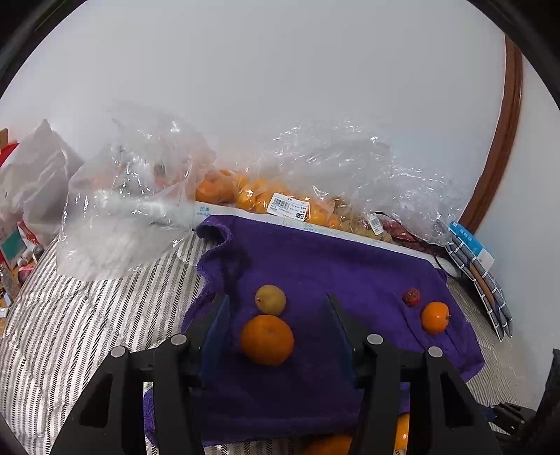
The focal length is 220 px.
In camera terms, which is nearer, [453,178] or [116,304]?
[116,304]

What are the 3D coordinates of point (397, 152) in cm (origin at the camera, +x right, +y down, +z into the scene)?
(26.6, -19.7, 38.9)

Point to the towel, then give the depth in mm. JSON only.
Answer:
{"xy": [333, 266], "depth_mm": 265}

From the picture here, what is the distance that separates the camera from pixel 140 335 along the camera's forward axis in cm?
13.7

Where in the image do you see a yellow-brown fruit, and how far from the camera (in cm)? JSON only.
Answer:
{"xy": [270, 299], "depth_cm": 17.7}

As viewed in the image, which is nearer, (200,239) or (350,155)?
(200,239)

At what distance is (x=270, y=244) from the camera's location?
0.804 feet

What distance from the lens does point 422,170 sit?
1.376 ft

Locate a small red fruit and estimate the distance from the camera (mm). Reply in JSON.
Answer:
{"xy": [412, 296], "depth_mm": 239}

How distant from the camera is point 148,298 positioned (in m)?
0.168

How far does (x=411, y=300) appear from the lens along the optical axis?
239 millimetres

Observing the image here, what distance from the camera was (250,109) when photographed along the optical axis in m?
0.316

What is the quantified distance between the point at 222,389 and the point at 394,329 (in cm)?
19.5

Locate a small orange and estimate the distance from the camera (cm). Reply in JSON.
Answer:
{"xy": [435, 317], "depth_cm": 19.7}

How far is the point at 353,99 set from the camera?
32.0 centimetres

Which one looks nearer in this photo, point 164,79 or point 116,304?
point 116,304

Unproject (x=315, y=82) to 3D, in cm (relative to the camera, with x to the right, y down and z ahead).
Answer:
(6.9, -28.1, 29.8)

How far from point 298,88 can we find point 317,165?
5.82 inches

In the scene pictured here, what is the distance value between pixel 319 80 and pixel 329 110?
60mm

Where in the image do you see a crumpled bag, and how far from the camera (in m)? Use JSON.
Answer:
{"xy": [133, 210], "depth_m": 0.168}

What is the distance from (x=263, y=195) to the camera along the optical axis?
326 mm

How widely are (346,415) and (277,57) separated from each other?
0.456 metres
